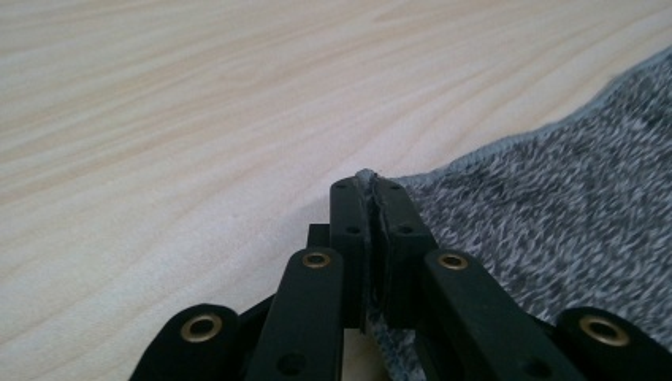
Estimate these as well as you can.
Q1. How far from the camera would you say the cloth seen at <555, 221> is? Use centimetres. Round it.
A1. 11 centimetres

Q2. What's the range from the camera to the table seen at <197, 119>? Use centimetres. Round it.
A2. 14 centimetres

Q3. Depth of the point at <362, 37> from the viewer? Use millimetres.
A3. 173 millimetres

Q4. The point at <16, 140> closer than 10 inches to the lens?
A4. yes

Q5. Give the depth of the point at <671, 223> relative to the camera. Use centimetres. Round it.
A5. 11 centimetres

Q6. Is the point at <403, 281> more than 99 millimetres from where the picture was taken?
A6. no

